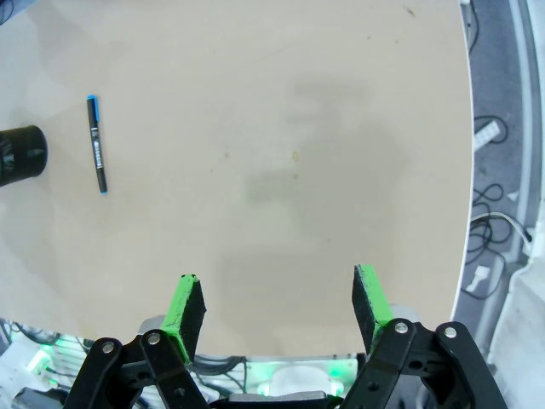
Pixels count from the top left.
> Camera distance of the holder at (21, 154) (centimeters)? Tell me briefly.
31.6 cm.
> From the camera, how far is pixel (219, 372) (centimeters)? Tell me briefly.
60.5 cm, roughly.
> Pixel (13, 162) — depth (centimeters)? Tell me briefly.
It's roughly 30.1 cm from the lens.
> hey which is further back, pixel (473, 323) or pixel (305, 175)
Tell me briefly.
That's pixel (473, 323).
